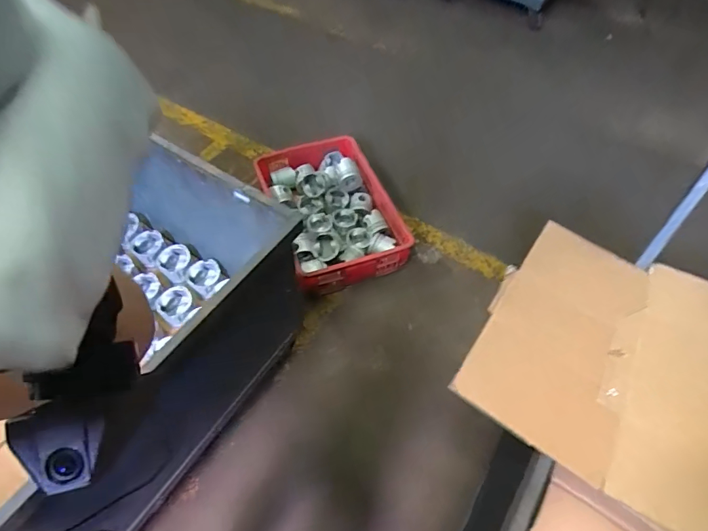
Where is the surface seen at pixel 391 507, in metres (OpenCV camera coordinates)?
(0.101, 0.650, 1.184)

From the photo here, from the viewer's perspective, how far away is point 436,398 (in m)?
1.305

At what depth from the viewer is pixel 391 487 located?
4.017ft

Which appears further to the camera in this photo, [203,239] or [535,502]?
[203,239]

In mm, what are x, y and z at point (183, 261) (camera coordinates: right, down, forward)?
(-485, -12, 1260)

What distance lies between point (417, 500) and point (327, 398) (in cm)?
39.3

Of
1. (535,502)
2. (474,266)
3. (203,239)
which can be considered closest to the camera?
(535,502)

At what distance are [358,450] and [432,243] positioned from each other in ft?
2.622

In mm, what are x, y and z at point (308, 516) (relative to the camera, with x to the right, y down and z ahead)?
(-128, 705, 1238)

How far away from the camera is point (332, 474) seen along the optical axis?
51.18 inches

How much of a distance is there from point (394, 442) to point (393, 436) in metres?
0.017

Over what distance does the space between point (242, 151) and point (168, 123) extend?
1.304 ft

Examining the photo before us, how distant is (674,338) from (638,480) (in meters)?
0.241

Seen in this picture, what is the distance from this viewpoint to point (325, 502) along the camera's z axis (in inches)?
49.61

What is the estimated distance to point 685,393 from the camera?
729 millimetres

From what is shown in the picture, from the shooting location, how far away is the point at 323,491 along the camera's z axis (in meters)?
1.278

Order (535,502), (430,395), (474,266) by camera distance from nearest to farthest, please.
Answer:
(535,502) < (430,395) < (474,266)

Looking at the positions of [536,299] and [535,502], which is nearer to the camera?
[535,502]

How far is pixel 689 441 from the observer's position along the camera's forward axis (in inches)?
28.08

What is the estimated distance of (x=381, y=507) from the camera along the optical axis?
120.3cm

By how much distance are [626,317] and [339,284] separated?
0.925 meters

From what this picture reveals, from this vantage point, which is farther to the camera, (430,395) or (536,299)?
(430,395)

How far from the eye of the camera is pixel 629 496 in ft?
2.334
